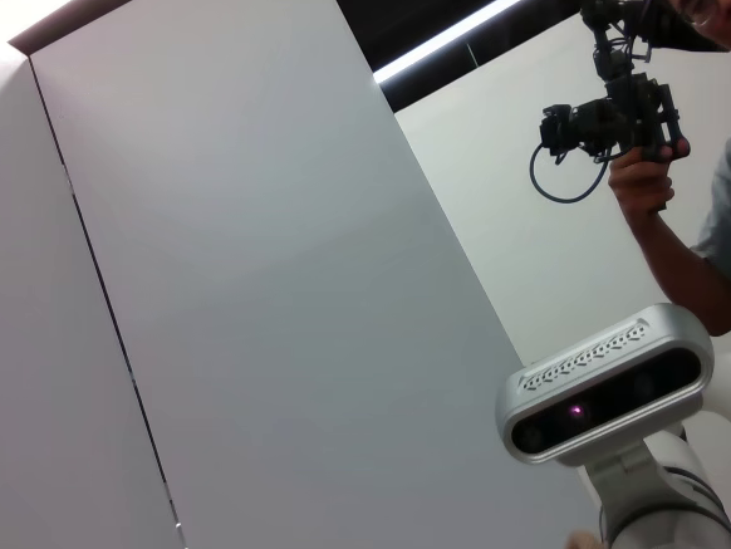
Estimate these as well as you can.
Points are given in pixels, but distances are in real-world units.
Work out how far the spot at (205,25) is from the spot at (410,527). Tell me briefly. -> About 685 mm.
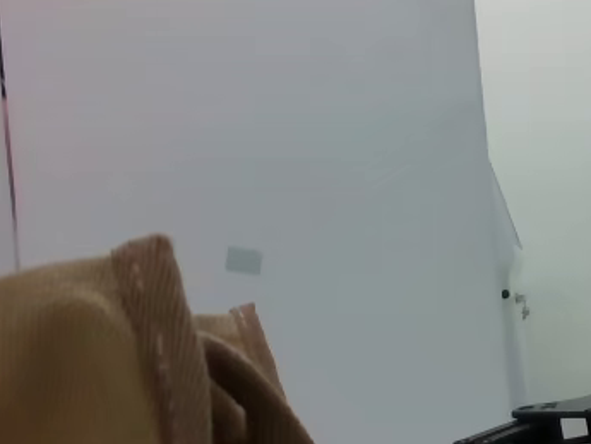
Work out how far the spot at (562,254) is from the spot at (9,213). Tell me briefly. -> About 1432 mm.
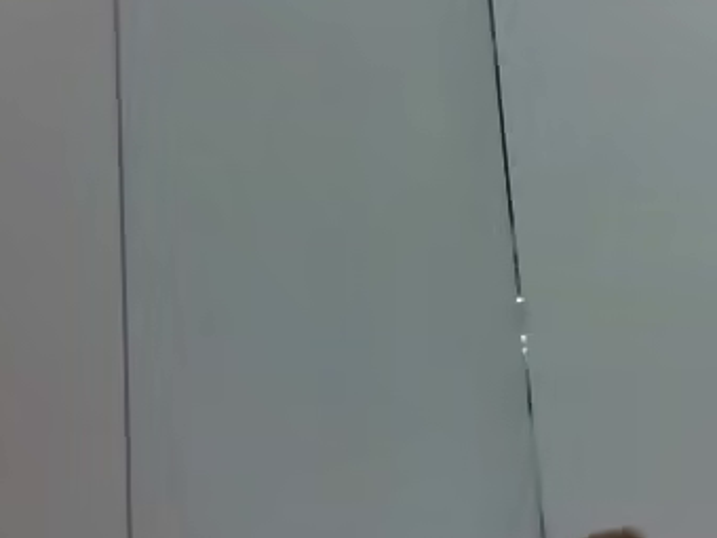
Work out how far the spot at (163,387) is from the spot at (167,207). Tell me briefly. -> About 106 mm.
